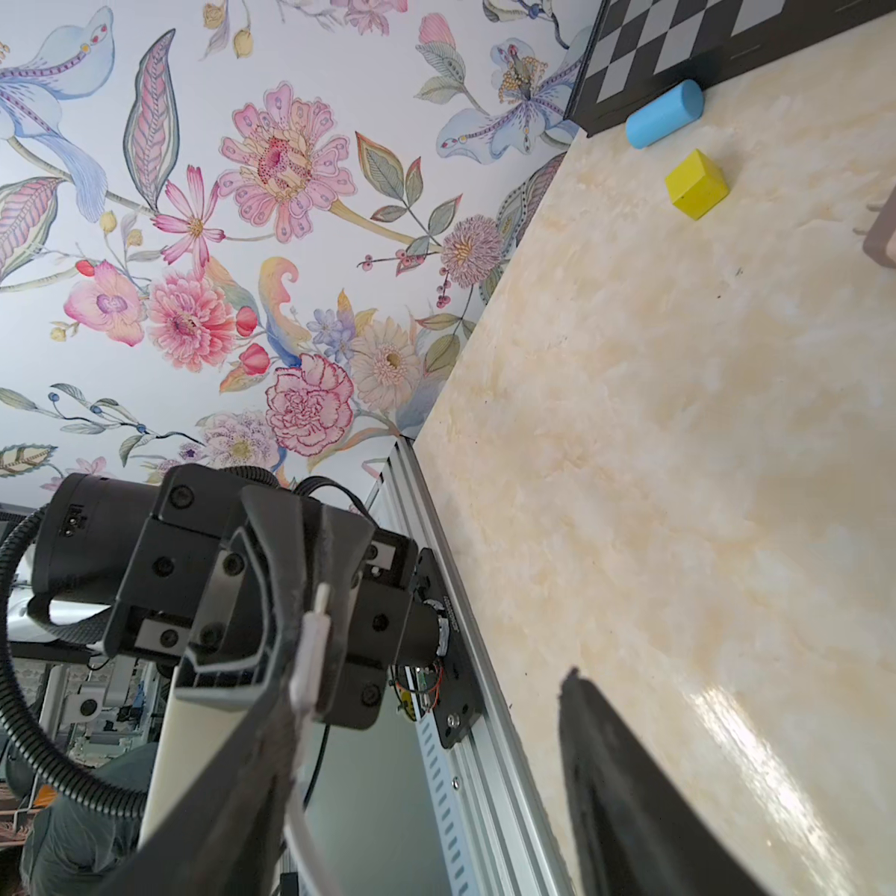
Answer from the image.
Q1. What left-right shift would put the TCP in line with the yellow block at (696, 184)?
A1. Right by 0.194 m

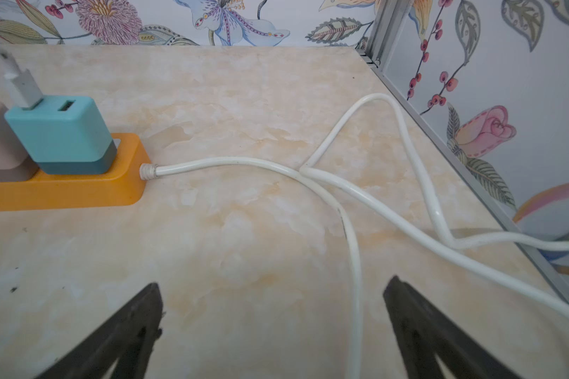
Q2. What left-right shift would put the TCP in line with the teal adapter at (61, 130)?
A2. Left by 0.136 m

